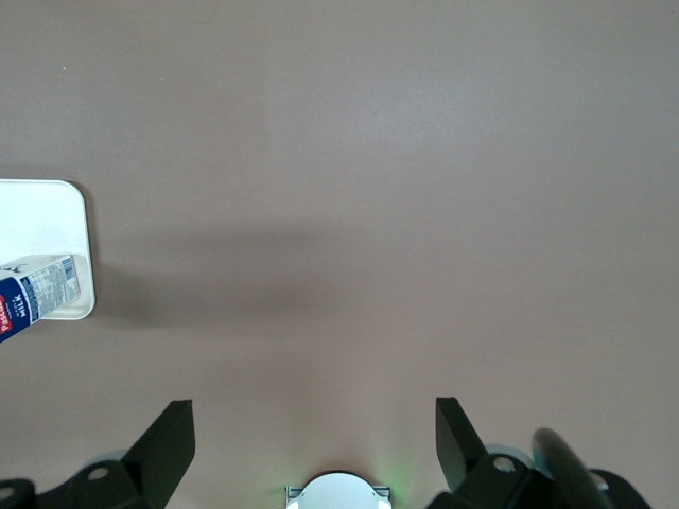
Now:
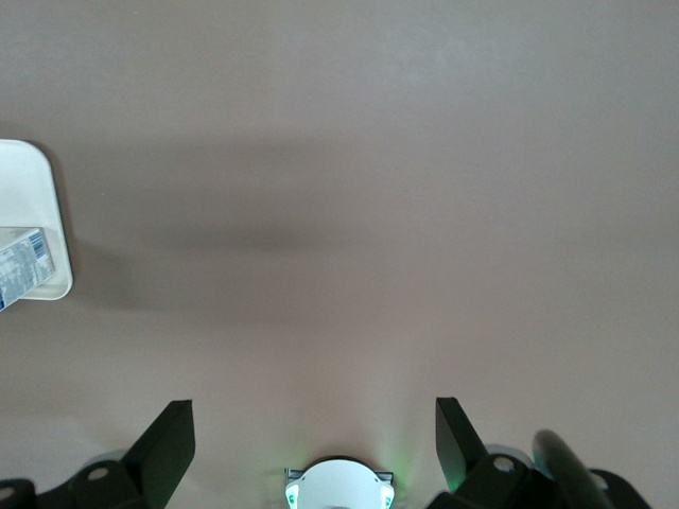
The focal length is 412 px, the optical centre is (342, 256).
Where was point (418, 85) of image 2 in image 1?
[387, 125]
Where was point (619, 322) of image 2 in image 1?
[584, 325]
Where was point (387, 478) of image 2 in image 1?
[385, 494]
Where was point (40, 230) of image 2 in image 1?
[71, 257]
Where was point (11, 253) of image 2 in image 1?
[47, 273]
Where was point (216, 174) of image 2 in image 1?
[223, 203]
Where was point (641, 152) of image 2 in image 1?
[577, 172]
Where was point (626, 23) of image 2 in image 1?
[547, 73]
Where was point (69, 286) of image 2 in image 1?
[91, 307]
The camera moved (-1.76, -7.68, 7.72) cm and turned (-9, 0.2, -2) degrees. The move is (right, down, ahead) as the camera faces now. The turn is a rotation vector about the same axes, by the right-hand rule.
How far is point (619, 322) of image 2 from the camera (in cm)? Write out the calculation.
In image 1: (584, 325)
Lens distortion: small
With the camera's turn undone = (584, 325) rotated by (9, -0.2, 2) degrees = (577, 268)
Parallax in y = 268 - 322 = -54 px
Pixels from centre = 268 - 256 = 12 px
Depth = (focal length * move down - pixels from centre * move ahead) / parallax = (412 * (-7.68) - 12 * 7.72) / (-54) = (-3164.16 - 92.64) / (-54) = -3256.8 / (-54) = 60.3 cm
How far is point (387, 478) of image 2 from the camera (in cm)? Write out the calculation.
In image 1: (385, 494)
Lens distortion: small
With the camera's turn undone = (385, 494) rotated by (9, -0.2, 2) degrees = (374, 415)
Parallax in y = 415 - 478 = -63 px
Pixels from centre = 415 - 256 = 159 px
Depth = (focal length * move down - pixels from centre * move ahead) / parallax = (412 * (-7.68) - 159 * 7.72) / (-63) = (-3164.16 - 1227.48) / (-63) = -4391.64 / (-63) = 69.7 cm
